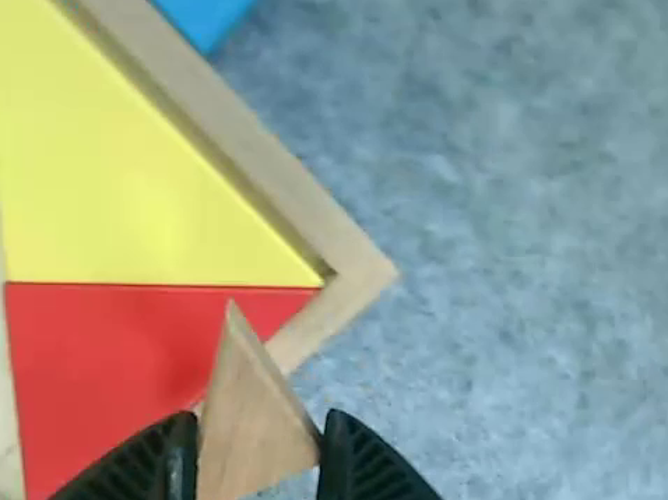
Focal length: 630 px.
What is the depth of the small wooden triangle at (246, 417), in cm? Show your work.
True size ≈ 2.2 cm
Opposite edges: (201, 410), (315, 428)
Size in the image = sqrt((315 - 201)^2 + (428 - 410)^2) = 115 px
Depth = focal length * true size / size in the image = 630 * 2.2 / 115 = 12.1 cm
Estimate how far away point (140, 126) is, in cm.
12.6
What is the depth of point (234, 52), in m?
0.13
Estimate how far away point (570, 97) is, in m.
0.13
